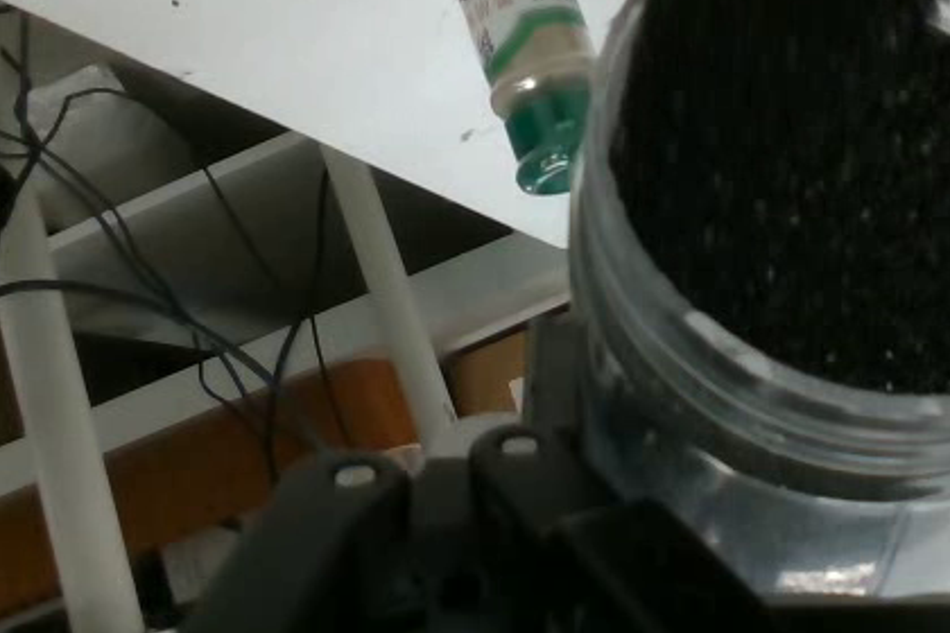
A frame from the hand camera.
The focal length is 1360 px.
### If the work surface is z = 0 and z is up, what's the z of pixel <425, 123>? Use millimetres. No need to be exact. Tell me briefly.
It's 0 millimeters up.

